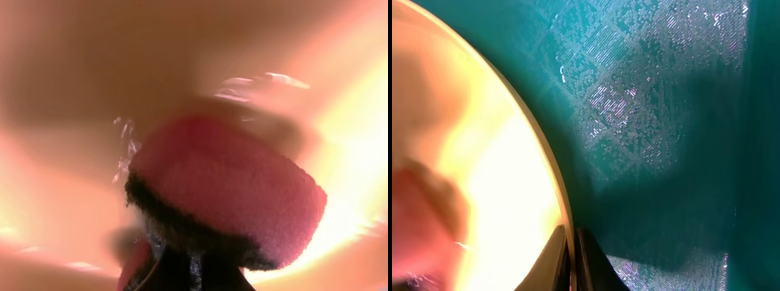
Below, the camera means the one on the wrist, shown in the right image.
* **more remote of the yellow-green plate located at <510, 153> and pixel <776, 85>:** The yellow-green plate located at <510, 153>.
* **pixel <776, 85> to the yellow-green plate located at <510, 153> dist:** 84 millimetres.
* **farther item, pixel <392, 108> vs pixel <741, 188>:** Pixel <392, 108>.
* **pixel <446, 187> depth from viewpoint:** 110 millimetres.
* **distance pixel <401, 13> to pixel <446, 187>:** 71 millimetres.
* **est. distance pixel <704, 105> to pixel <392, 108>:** 125 millimetres.
